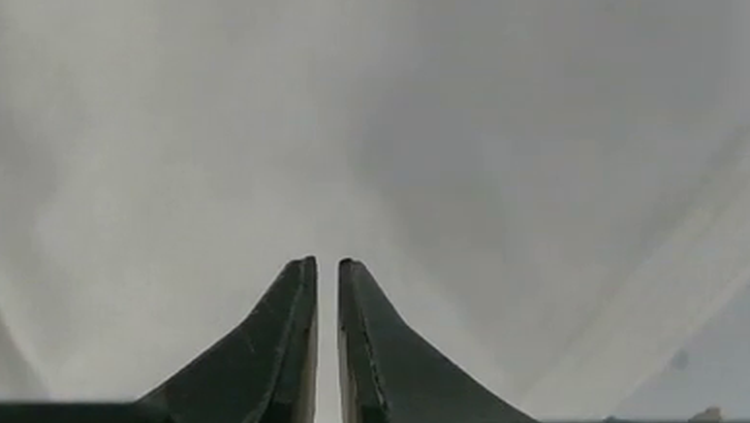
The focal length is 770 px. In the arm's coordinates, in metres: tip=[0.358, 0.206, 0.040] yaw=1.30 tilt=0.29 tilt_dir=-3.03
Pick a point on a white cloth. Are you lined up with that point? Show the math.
White cloth: pixel (103, 14)
Where the gripper would land: (341, 181)
Gap right in the picture ≈ -0.051 m
Gap up in the picture ≈ 0.038 m
Picture right, in the arm's axes = (cos(yaw), sin(yaw)) = (cos(1.30), sin(1.30)) = (0.267, 0.964)
Picture up, in the arm's axes = (-sin(yaw), cos(yaw)) = (-0.964, 0.267)
Move = gap right * picture right + gap up * picture up = -0.051 * (0.267, 0.964) + 0.038 * (-0.964, 0.267) = (-0.050, -0.039) m
Target = tip + move = (0.358, 0.206) + (-0.050, -0.039) = (0.308, 0.167) m
Distance to move = sqrt((-0.050)^2 + (-0.039)^2) = 0.063 m
Lined up (within 0.02 m)? 0.063 >= 0.02, so no
